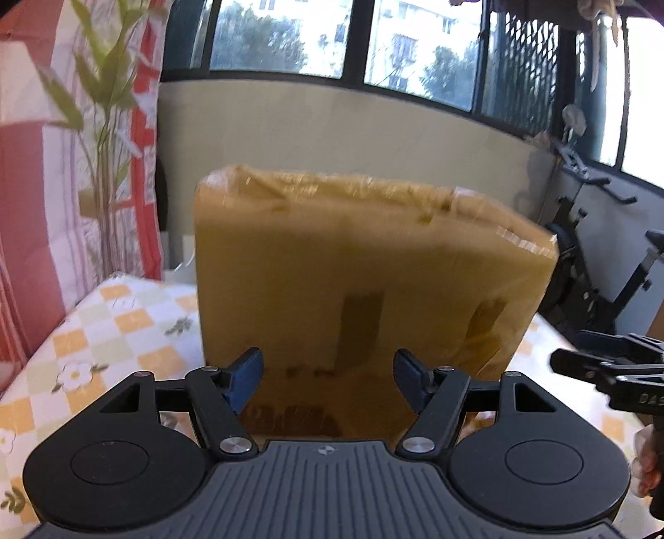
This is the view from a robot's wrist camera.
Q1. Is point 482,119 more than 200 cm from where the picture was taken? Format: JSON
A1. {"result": false}

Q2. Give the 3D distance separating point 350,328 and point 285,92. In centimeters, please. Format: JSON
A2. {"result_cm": 130.1}

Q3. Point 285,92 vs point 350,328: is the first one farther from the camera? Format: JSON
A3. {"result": true}

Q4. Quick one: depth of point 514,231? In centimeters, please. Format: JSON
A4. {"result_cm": 27.3}

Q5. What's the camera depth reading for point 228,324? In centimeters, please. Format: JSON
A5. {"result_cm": 20.7}

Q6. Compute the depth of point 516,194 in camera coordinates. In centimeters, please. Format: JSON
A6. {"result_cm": 153.5}

